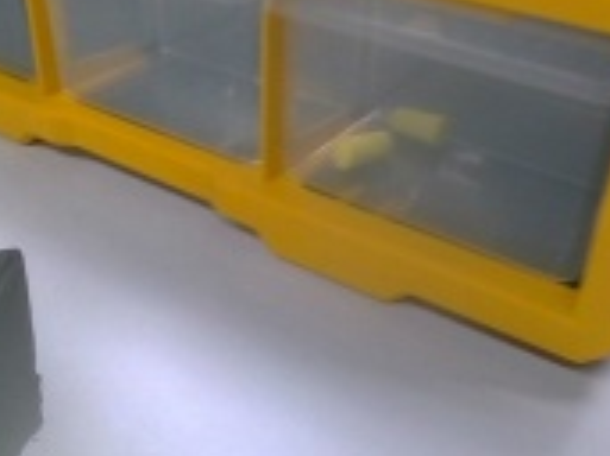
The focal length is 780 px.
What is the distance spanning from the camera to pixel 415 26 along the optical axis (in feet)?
0.724

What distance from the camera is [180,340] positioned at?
0.252 m

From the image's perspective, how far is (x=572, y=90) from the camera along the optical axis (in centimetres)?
19.8

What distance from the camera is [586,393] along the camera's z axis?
23.5 cm

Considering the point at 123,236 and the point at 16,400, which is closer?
the point at 16,400

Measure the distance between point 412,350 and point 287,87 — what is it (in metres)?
0.099

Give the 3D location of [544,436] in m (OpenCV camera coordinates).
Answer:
(0.069, 0.060, 0.221)

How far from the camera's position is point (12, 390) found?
3.44 inches

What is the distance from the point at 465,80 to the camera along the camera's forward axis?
0.227 m

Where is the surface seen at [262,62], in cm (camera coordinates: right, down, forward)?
(-1.4, -5.6, 26.1)

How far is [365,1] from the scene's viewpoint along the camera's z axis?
228 mm

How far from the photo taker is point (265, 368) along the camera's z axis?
0.241 metres

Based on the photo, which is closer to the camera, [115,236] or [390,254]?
[390,254]

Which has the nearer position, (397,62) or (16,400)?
(16,400)

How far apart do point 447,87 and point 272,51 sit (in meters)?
0.062

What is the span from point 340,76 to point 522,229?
76mm

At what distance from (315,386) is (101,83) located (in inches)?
6.54

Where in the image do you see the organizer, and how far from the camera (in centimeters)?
(287, 16), 24.0 centimeters
